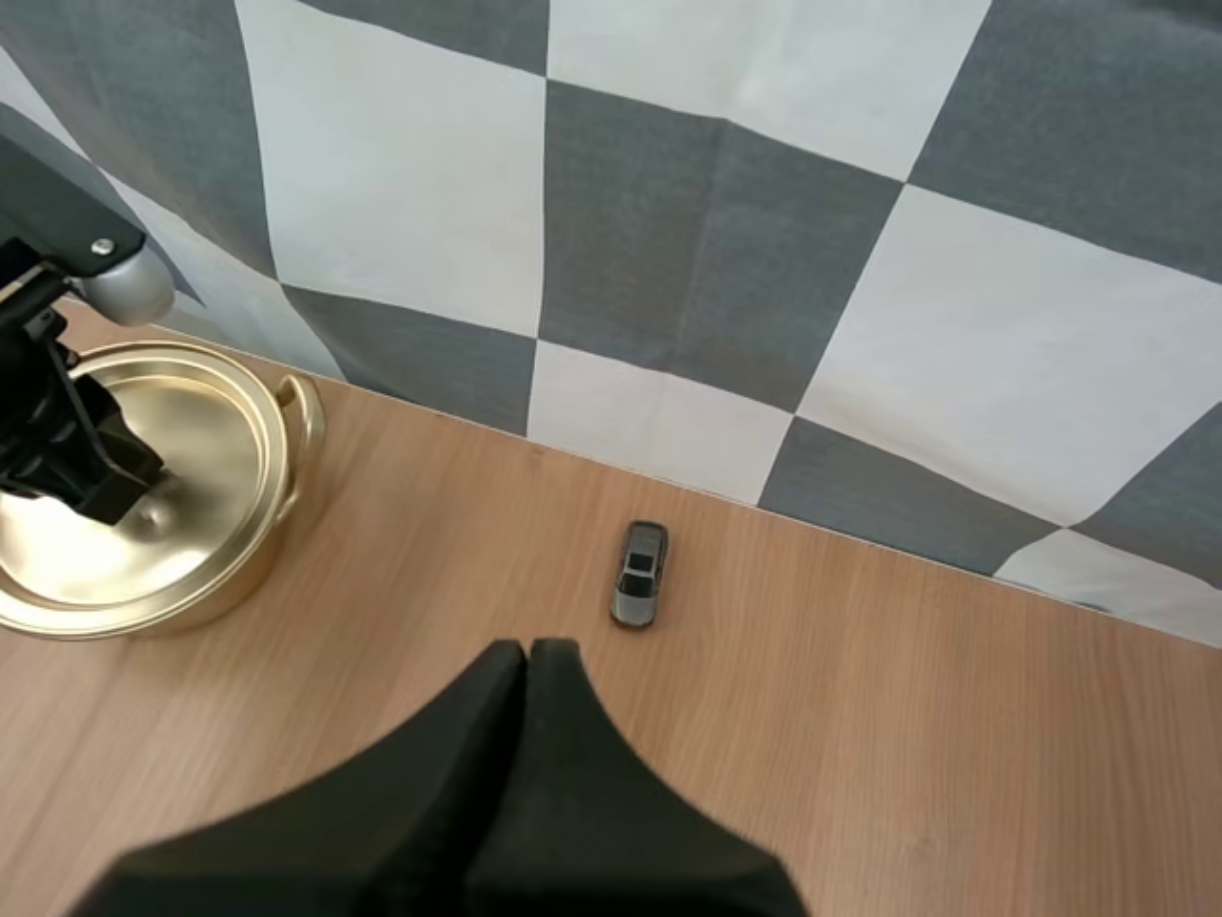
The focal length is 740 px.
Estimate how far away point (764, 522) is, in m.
0.475
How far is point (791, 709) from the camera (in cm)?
42.1
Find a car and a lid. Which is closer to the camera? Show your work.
Car: at (638, 583), depth ≈ 42.8 cm
Lid: at (79, 577), depth ≈ 35.6 cm
Comparison: 35.6 < 42.8
Closer: lid
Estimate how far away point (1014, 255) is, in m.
0.294
